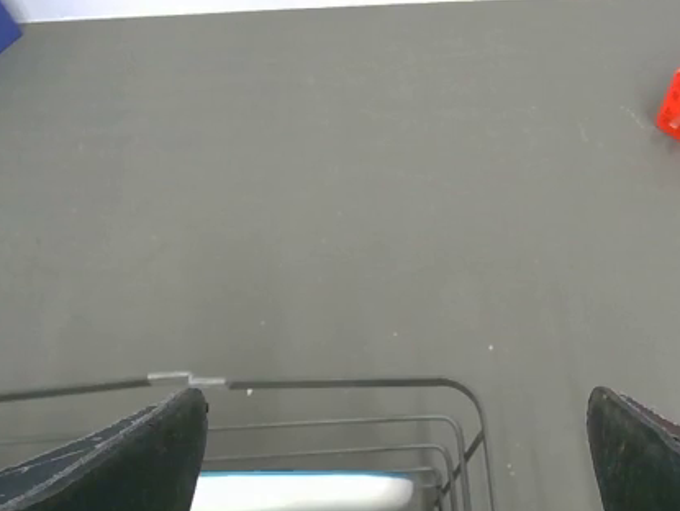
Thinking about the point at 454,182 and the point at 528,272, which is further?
the point at 454,182

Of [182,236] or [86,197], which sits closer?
[182,236]

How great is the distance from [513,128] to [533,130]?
0.017m

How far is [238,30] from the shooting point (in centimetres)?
65.3

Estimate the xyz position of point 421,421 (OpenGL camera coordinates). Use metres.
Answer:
(0.054, -0.110, -0.413)

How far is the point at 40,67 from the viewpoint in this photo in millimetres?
652

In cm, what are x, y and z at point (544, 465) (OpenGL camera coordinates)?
(13.0, -13.3, -38.6)

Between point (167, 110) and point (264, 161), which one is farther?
point (167, 110)

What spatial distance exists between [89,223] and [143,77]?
0.544ft

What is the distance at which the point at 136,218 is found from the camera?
537 mm

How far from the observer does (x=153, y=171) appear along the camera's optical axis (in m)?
0.564

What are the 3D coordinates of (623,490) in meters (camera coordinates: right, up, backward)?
(0.055, -0.046, -0.117)

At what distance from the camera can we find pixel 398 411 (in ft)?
1.374

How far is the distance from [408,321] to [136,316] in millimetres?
199

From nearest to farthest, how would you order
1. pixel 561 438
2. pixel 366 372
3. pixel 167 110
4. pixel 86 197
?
pixel 561 438 < pixel 366 372 < pixel 86 197 < pixel 167 110

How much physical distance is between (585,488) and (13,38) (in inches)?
25.85

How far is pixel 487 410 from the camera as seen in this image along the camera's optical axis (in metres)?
0.411

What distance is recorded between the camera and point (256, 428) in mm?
424

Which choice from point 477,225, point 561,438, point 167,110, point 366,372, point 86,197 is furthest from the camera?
point 167,110

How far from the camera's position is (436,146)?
543 mm

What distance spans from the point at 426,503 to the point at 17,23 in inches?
23.99

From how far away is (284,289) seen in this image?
48.3 cm

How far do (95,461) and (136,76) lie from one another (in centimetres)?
58.6
